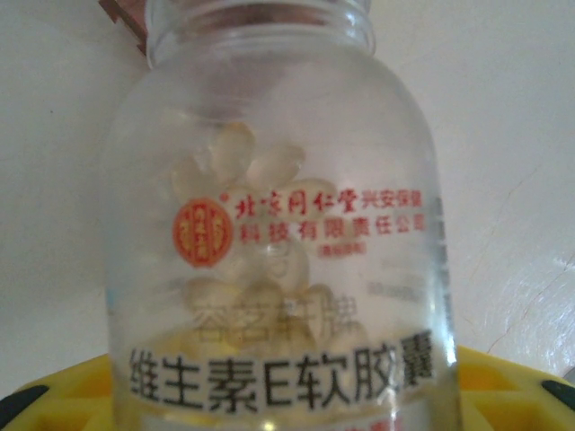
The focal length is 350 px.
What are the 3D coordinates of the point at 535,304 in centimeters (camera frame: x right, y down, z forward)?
(12.9, 4.7, 18.3)

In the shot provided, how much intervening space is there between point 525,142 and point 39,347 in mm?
195

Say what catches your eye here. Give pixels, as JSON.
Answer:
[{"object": "clear bottle", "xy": [278, 233]}]

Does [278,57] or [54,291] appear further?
[54,291]

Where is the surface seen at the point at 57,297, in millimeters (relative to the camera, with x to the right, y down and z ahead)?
(-71, 25, 107)

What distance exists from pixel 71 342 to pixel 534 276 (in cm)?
20.3

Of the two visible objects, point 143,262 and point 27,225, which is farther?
point 27,225

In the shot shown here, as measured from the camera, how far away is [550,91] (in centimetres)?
14.3

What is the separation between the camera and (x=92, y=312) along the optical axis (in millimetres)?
112

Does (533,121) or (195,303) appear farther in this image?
(533,121)

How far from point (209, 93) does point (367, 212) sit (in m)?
0.037

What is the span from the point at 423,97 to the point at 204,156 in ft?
0.314

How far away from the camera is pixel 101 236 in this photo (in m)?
0.106

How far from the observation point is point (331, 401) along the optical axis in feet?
0.162

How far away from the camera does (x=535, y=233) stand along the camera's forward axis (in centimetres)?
16.5

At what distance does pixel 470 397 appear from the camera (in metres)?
0.059

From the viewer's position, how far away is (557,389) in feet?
0.203

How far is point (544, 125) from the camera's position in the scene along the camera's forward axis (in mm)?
147
